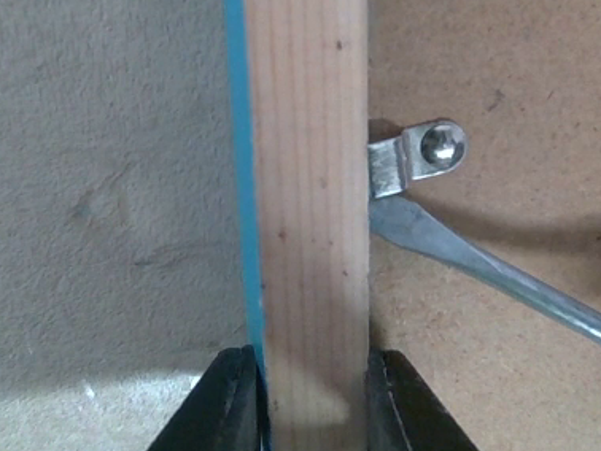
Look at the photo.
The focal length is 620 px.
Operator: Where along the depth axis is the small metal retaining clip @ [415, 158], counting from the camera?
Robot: 8.7 centimeters
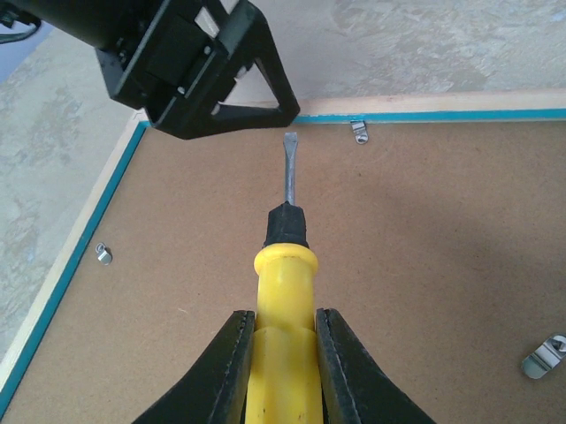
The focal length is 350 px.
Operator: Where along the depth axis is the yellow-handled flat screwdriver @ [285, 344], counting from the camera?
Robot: 8.2 centimeters
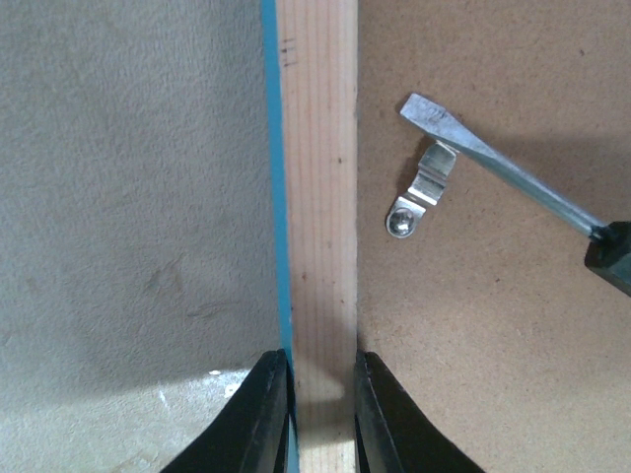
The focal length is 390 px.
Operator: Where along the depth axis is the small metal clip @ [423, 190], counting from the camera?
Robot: 9.1 centimeters
